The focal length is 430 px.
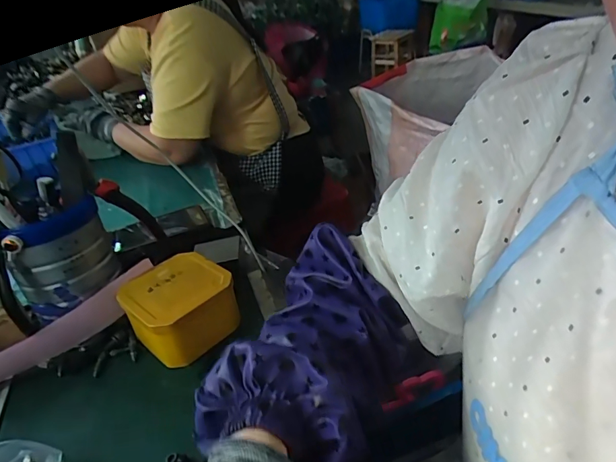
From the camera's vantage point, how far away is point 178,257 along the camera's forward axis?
50.1 cm

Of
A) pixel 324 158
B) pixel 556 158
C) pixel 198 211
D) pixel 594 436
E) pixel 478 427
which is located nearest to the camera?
pixel 594 436

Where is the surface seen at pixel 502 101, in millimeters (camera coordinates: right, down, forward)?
(107, -71, 230)

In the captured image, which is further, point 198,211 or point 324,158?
point 324,158

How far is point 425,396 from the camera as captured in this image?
61.6cm

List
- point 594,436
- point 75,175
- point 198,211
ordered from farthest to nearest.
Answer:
point 198,211 > point 75,175 > point 594,436

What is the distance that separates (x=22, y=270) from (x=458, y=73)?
100.5 centimetres

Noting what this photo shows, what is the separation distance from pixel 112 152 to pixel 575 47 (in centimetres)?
102.3

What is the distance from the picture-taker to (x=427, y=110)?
109.5 cm

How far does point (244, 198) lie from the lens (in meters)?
1.054

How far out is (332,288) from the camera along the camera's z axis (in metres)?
0.317

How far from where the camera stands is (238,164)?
1.035 m

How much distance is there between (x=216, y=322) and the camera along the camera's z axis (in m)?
0.452

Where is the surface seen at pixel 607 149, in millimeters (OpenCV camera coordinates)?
(141, -38, 195)

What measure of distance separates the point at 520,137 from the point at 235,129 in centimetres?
84.8

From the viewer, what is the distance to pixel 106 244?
488mm

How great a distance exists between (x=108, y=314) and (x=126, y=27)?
33.48 inches

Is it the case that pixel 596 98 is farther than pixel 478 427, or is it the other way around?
pixel 478 427

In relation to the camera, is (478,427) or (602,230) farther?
(478,427)

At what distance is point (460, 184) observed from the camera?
0.235m

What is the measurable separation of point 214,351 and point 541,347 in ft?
1.088

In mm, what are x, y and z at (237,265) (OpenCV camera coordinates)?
(-90, 44, 552)

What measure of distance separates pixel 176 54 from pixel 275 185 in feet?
1.187
